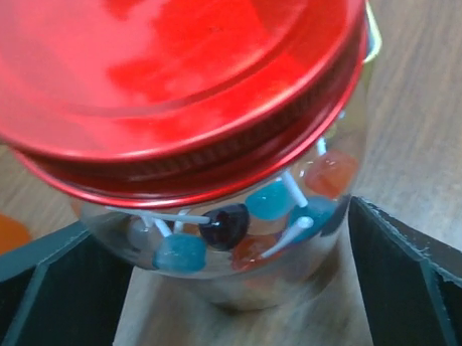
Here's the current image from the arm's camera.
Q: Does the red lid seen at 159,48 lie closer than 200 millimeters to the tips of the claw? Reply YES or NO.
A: YES
